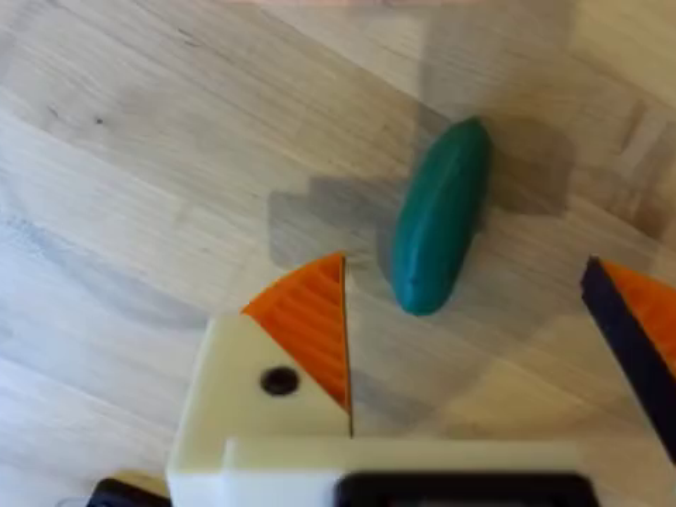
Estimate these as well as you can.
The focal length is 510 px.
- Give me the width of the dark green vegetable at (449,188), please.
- 3.1 centimetres
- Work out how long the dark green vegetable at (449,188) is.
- 9.0 centimetres
